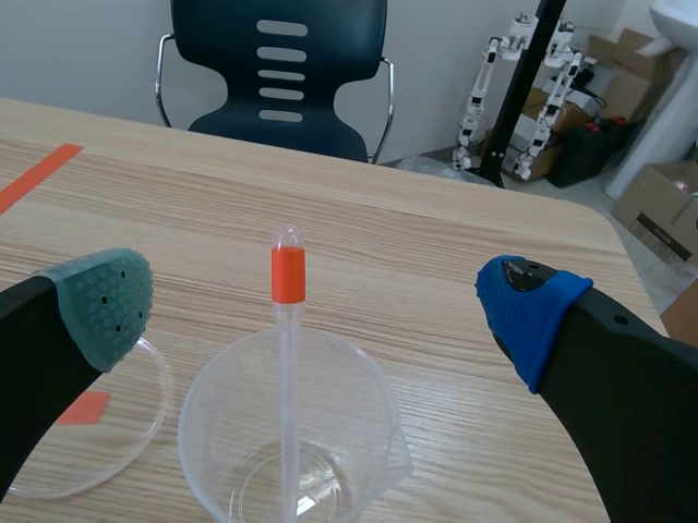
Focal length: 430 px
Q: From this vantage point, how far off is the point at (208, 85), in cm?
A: 119.7 centimeters.
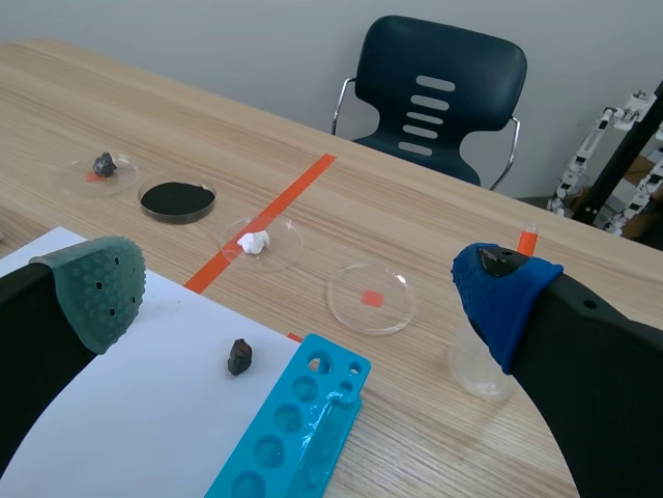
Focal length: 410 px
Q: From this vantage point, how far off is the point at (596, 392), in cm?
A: 7.2 centimeters.
